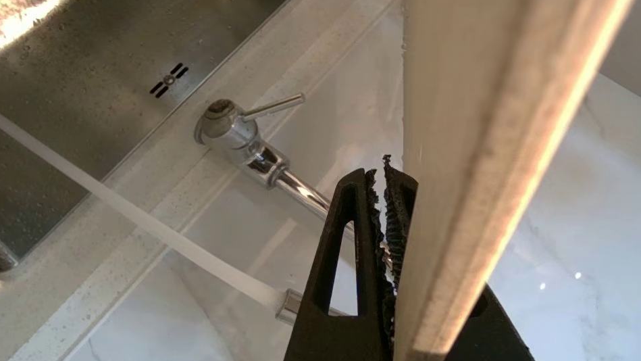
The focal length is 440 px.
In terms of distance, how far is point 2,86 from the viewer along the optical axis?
466mm

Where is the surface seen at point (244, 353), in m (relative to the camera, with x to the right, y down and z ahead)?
(-0.083, 0.190, 0.473)

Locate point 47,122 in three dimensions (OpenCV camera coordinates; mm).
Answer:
(-279, -59, 458)

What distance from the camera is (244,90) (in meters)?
0.527

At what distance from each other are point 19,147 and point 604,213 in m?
0.680

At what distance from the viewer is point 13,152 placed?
1.461 ft

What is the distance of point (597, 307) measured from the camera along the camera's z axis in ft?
1.625

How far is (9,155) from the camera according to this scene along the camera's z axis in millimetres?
443

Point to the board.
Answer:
(481,157)

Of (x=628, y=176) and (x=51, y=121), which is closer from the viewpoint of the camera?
(x=51, y=121)

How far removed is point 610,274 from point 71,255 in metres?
0.619

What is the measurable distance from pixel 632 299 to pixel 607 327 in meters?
0.052

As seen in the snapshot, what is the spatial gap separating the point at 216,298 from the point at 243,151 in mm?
171

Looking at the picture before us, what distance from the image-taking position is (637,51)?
0.565 metres

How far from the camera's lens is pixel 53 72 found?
1.563ft

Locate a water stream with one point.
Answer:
(111, 200)

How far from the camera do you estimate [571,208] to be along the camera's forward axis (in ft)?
1.774
